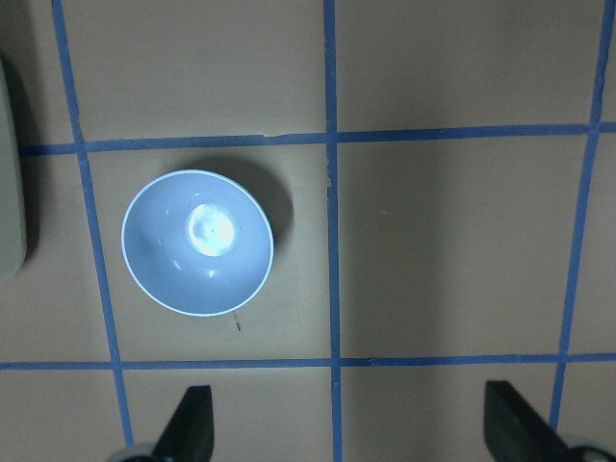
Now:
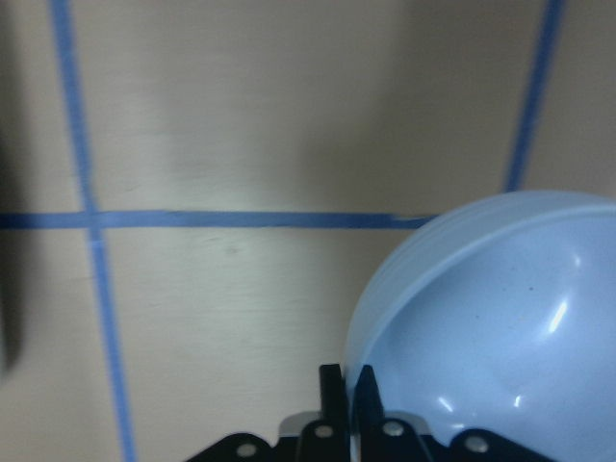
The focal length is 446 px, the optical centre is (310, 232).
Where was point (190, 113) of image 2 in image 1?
[134, 78]
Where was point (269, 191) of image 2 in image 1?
[183, 123]
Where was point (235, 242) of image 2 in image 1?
[166, 158]
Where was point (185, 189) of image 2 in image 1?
[134, 124]
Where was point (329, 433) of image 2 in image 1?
on the gripper
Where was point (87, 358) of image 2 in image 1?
[80, 245]
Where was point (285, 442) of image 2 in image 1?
on the gripper
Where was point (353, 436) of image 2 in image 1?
on the gripper
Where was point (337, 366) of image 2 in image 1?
on the gripper
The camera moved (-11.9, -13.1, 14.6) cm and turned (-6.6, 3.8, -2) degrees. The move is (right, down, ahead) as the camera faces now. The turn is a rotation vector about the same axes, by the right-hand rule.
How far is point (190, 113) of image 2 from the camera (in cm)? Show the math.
Match in image 1: (134, 78)
Lens distortion: small
Without the rotation = (134, 78) rotated by (6.6, -3.8, 2) degrees = (96, 5)
Shift in y = 5 - 113 = -108 px
Pixels from centre = 5 - 232 = -227 px
Depth = (focal length * move down - pixels from centre * move ahead) / shift = (446 * (-13.1) - (-227) * 14.6) / (-108) = (-5842.6 - (-3314.2)) / (-108) = -2528.4 / (-108) = 23.4 cm
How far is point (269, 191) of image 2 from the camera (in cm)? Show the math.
Match in image 1: (183, 123)
Lens distortion: small
Without the rotation = (183, 123) rotated by (6.6, -3.8, 2) degrees = (150, 58)
Shift in y = 58 - 191 = -133 px
Pixels from centre = 58 - 232 = -174 px
Depth = (focal length * move down - pixels from centre * move ahead) / shift = (446 * (-13.1) - (-174) * 14.6) / (-133) = (-5842.6 - (-2540.4)) / (-133) = -3302.2 / (-133) = 24.8 cm
